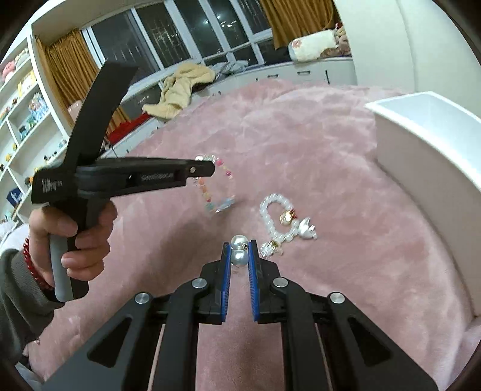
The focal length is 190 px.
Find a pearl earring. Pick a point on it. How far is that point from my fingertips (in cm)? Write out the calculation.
Where the fingertips would meet: at (242, 251), depth ≈ 12.9 cm
Pearl earring: at (240, 254), depth ≈ 11.6 cm
Ahead = object depth - fingertip depth = 11.6 - 12.9 = -1.3 cm
Right of the fingertips ≈ -0.1 cm
Down from the fingertips ≈ -0.1 cm
Total distance = √(ahead² + right² + down²) = √((-1.3)² + (-0.1)² + (-0.1)²) = 1.3 cm
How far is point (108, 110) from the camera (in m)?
0.090
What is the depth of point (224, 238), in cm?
24.2
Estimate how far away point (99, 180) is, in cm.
8.7
